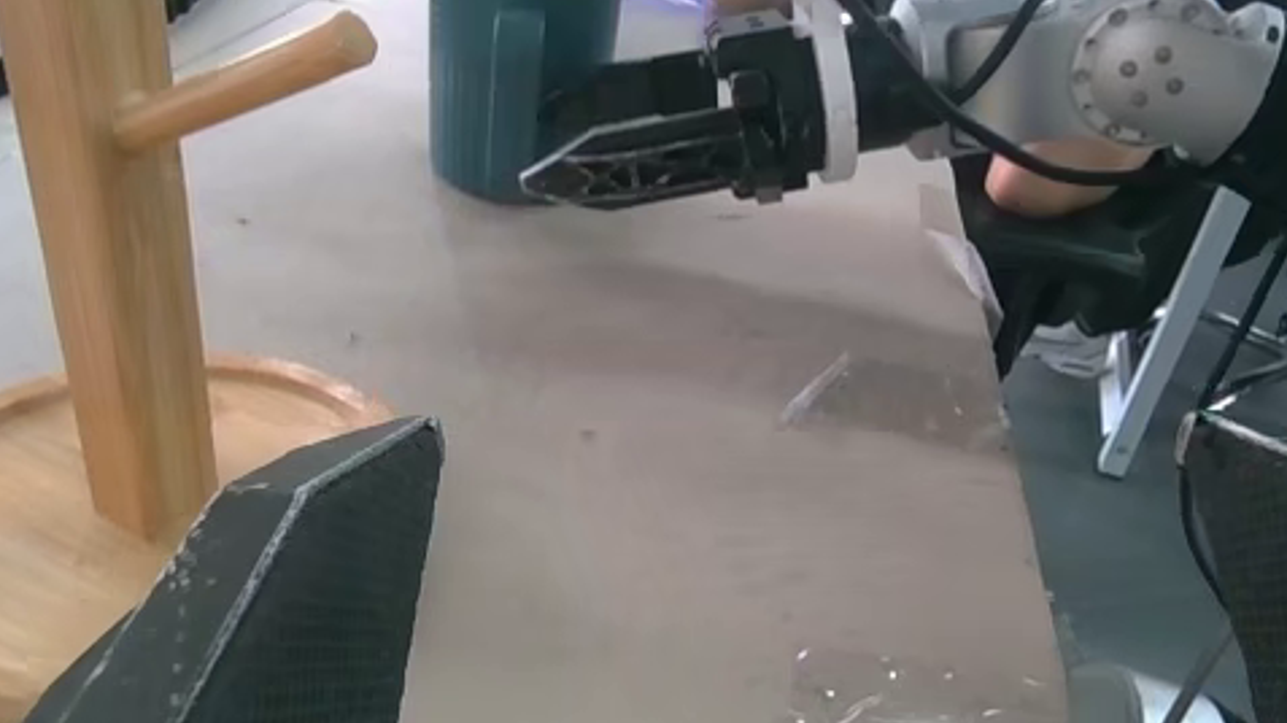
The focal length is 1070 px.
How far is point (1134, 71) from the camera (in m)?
0.361
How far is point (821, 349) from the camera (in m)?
0.380
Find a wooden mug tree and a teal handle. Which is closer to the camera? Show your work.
Wooden mug tree: at (25, 519), depth: about 23.9 cm
Teal handle: at (516, 66), depth: about 39.4 cm
Compare the depths: 23.9 < 39.4
Closer to the camera: wooden mug tree
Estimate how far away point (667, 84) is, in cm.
39.2
